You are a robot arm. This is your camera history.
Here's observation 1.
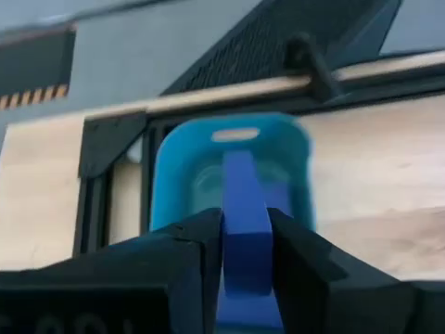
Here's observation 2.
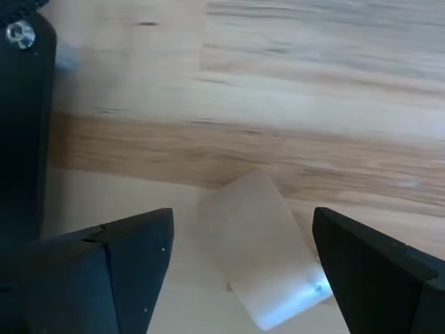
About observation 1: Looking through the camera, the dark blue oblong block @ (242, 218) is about 4 in away.
